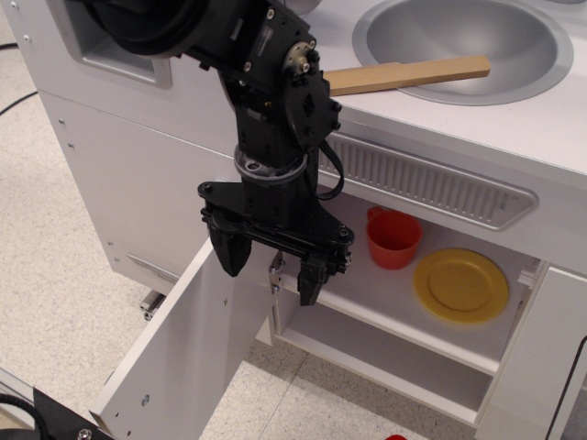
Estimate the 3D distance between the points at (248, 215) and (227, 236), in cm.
2.7
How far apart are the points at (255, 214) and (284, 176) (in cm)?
4.5
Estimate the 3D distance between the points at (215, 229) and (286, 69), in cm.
13.8
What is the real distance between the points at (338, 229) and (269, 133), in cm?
8.0
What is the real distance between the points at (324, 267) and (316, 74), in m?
0.118
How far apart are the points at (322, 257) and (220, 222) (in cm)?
6.9
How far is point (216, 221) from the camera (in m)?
0.349
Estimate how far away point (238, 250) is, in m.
0.374
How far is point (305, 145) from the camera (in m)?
0.282
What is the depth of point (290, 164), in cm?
29.5
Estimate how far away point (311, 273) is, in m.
0.335
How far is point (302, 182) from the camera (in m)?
0.322
